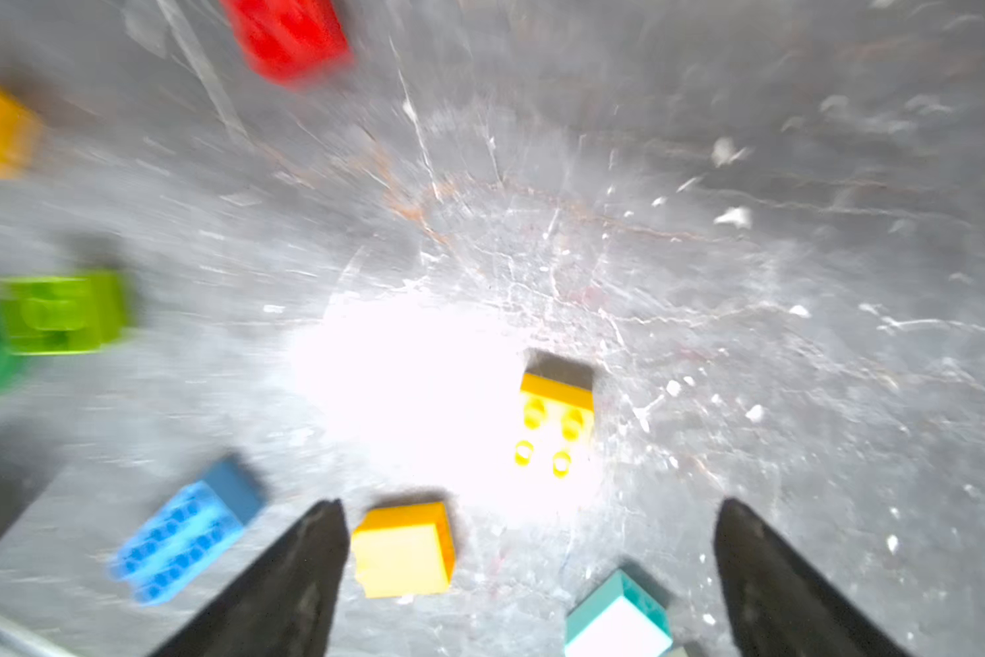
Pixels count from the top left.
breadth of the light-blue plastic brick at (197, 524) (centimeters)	3.2
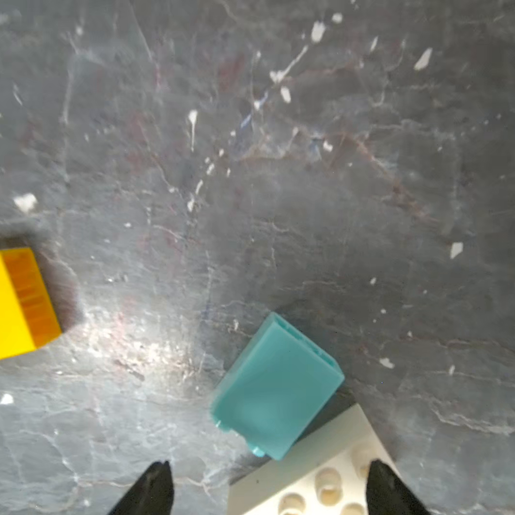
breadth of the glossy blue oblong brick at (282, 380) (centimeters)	3.3
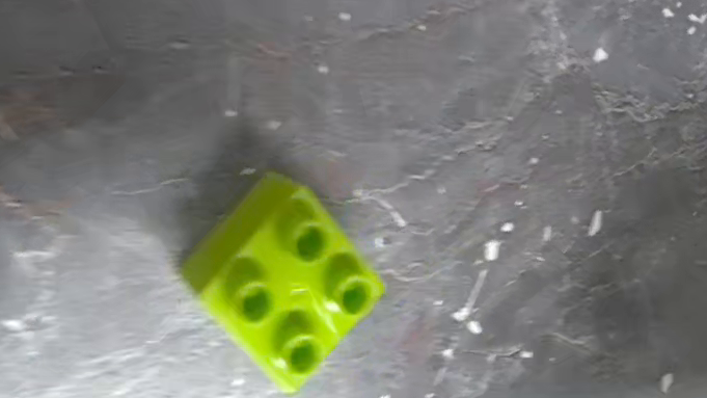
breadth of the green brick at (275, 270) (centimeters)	3.1
